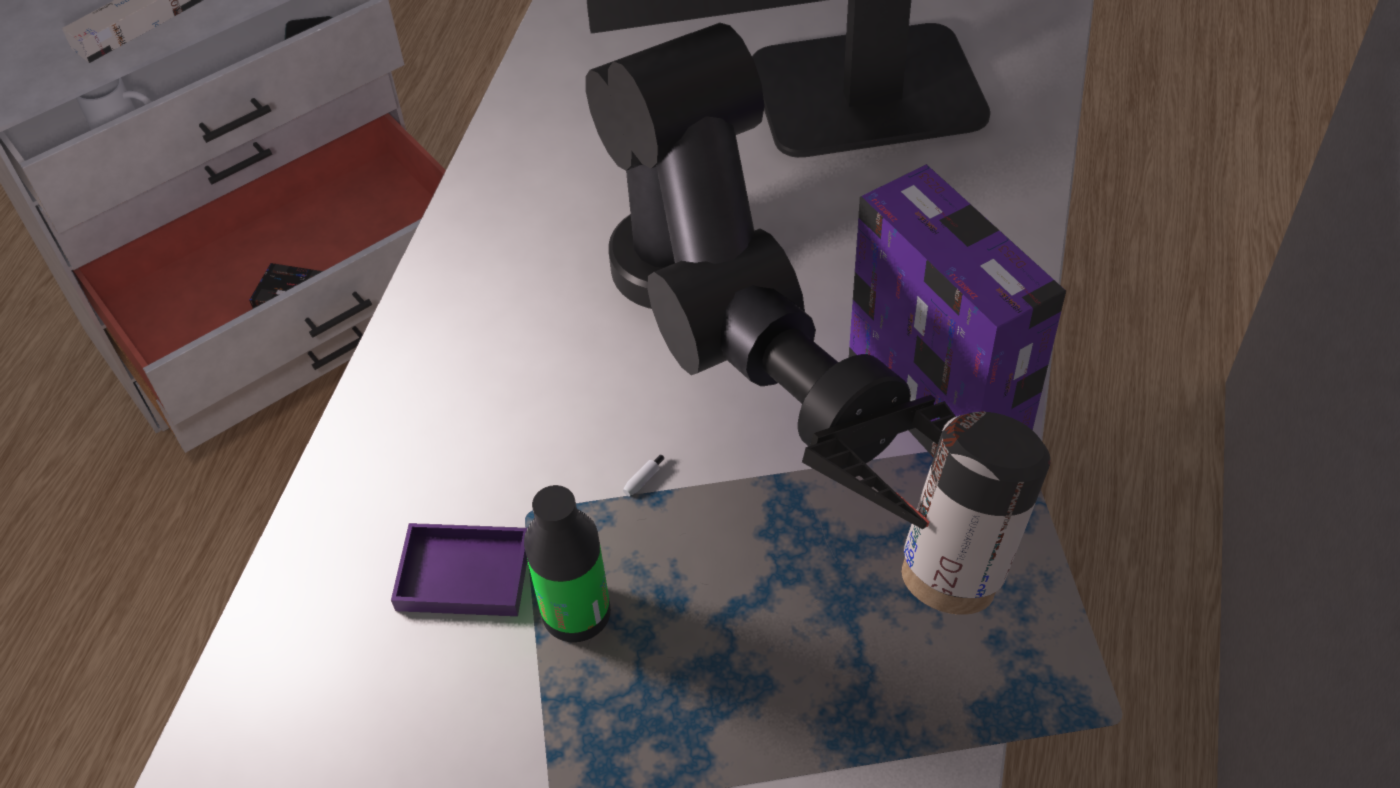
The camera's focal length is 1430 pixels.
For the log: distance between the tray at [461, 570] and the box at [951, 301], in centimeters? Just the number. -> 43.3
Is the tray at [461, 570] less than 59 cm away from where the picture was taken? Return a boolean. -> false
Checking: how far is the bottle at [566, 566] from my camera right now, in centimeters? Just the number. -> 100.4
